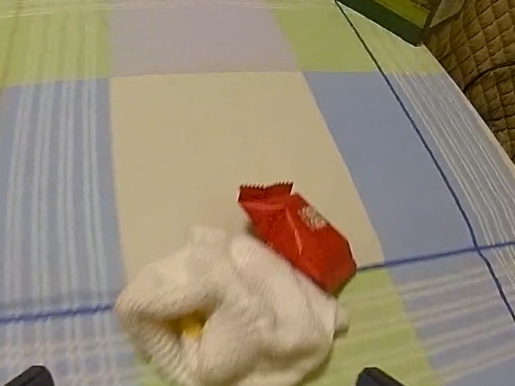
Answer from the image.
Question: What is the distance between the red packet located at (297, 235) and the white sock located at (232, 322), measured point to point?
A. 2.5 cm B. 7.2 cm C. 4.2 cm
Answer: B

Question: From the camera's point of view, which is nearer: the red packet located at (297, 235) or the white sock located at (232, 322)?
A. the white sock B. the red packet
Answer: A

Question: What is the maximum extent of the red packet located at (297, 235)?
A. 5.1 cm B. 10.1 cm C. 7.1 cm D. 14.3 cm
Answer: C

